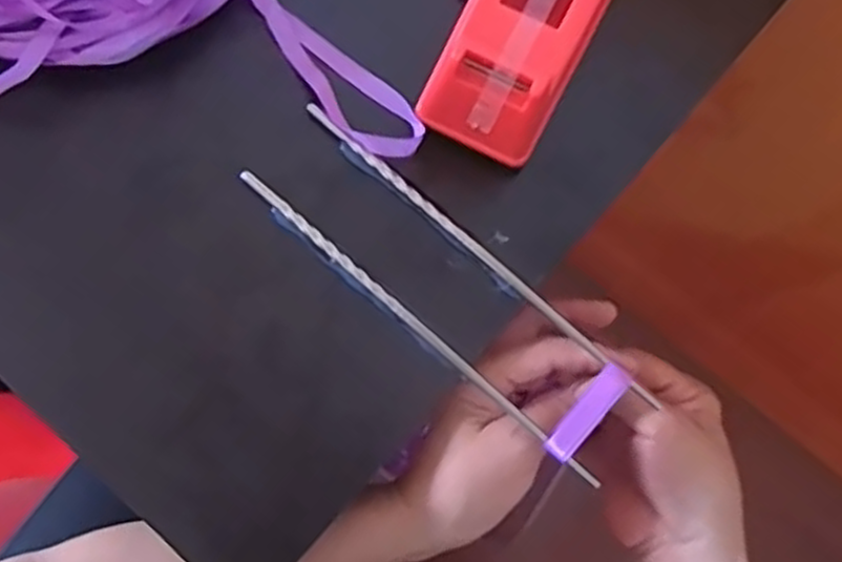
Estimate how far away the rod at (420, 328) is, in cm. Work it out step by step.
Endpoints: (239, 174), (595, 487)
True span ≈ 22.8 cm
Span in pixels = √((595 − 239)² + (487 − 174)²) = 474 px
Focal length ≈ 780 px
Depth = focal length × true span ÷ span in pixels = 780 × 22.8 ÷ 474 = 37.5 cm
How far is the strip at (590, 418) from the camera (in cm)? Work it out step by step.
Endpoints: (622, 370), (551, 455)
True span ≈ 5.1 cm
Span in pixels = √((622 − 551)² + (455 − 370)²) = 111 px
Depth = focal length × true span ÷ span in pixels = 780 × 5.1 ÷ 111 = 35.8 cm
